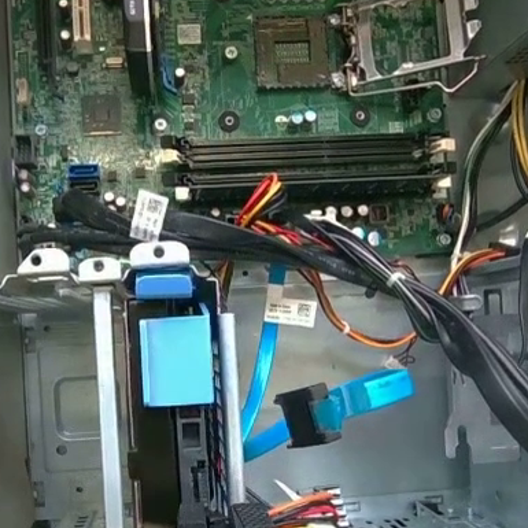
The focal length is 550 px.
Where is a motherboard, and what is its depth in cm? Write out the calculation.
Pixel: (183, 93)
Edge pixels: (14, 120), (445, 120)
Span in the image = 445 - 14 = 431 px
Physical span: about 24.5 cm
Distance from the camera = focal length * physical span / span in the image = 550 * 24.5 / 431 = 31.3 cm
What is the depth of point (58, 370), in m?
0.313
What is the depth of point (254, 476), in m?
0.319
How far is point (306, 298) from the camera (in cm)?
26.5
